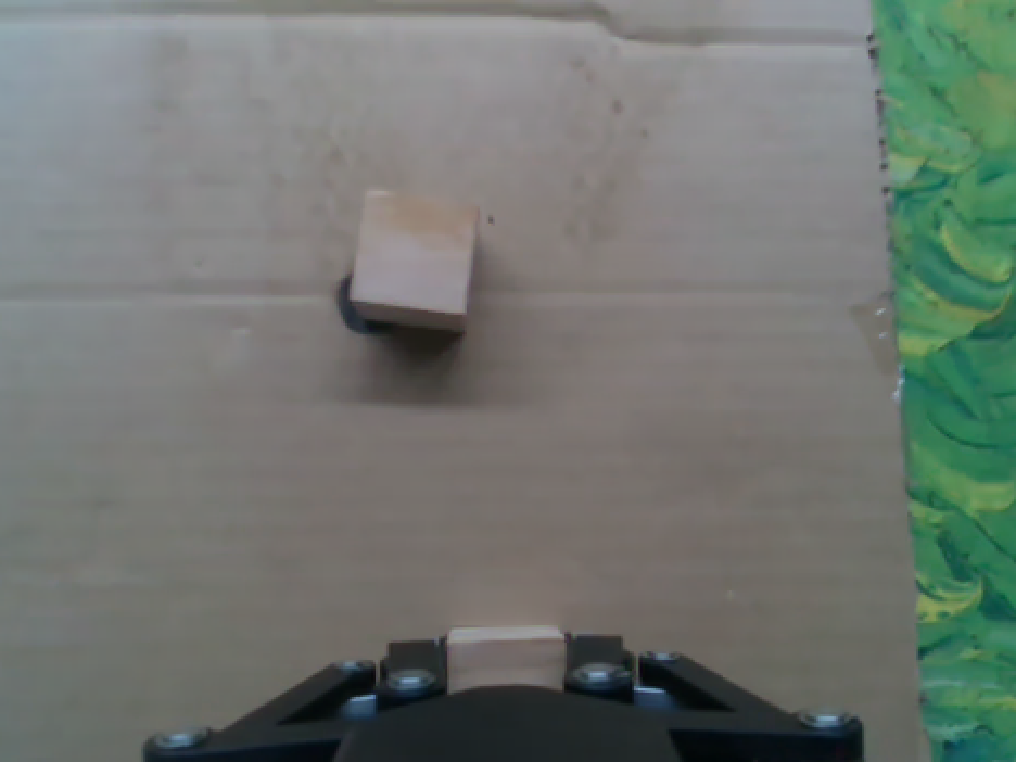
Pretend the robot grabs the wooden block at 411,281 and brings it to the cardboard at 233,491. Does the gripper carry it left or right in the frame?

left

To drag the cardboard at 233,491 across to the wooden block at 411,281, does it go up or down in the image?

up

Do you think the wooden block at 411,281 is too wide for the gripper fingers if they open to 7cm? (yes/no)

no

